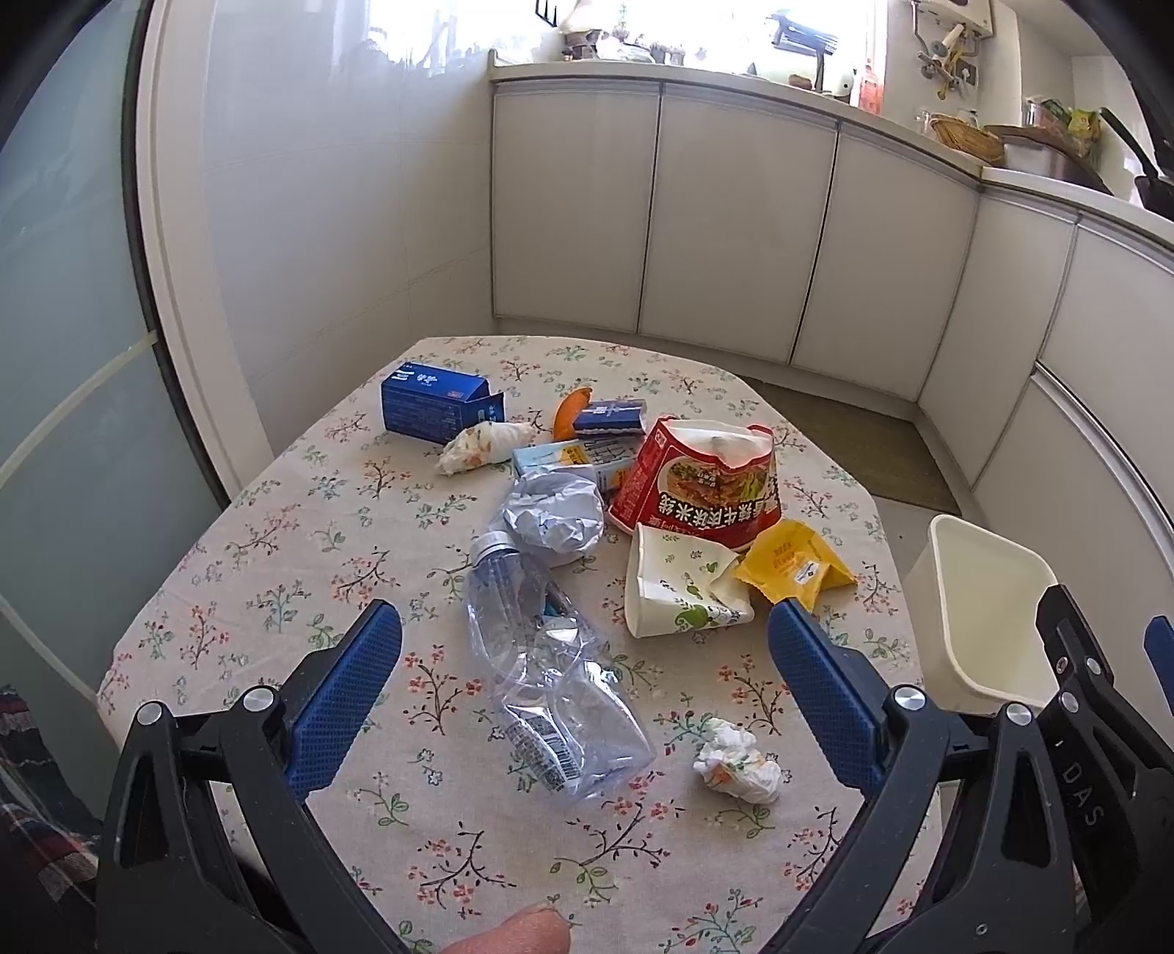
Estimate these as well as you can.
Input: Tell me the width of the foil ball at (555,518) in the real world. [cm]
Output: Approx. 7.0 centimeters
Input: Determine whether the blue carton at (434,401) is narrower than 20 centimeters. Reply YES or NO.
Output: YES
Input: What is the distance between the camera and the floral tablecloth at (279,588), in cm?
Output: Approx. 28.8 centimeters
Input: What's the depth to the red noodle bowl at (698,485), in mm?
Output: Approx. 305 millimeters
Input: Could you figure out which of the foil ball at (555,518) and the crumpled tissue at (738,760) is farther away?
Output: The foil ball
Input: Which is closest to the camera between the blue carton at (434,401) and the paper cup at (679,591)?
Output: The paper cup
